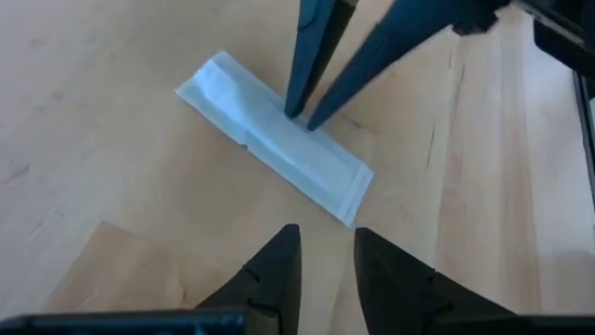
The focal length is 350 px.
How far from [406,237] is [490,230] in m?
0.06

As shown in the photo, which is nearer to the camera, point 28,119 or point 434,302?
point 434,302

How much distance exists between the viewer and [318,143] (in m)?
0.16

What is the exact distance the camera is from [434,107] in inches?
8.26

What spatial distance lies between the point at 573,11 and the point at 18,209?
16.8cm

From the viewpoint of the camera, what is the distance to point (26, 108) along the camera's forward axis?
0.11 metres

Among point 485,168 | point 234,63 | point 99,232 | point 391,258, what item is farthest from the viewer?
point 485,168

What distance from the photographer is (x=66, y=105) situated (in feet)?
0.39

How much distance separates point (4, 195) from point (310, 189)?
0.10m

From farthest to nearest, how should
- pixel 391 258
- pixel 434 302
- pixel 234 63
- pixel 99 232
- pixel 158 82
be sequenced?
pixel 234 63, pixel 158 82, pixel 99 232, pixel 391 258, pixel 434 302

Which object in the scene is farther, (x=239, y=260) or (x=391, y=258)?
(x=239, y=260)

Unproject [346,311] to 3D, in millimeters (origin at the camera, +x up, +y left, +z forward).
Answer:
(-56, -19, 132)

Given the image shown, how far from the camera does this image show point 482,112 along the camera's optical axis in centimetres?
23.2

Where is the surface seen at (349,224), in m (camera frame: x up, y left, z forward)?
(-0.024, -0.022, 0.149)

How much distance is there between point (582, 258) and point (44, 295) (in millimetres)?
280

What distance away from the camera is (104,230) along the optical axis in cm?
10.8

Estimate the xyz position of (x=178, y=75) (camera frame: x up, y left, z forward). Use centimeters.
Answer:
(3.7, 4.8, 14.2)

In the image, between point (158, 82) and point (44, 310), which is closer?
point (44, 310)

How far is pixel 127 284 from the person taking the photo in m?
0.10

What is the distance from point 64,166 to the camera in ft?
0.36

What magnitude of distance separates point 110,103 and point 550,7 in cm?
14.5

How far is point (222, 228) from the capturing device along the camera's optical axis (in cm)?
12.4

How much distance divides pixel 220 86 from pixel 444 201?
125mm
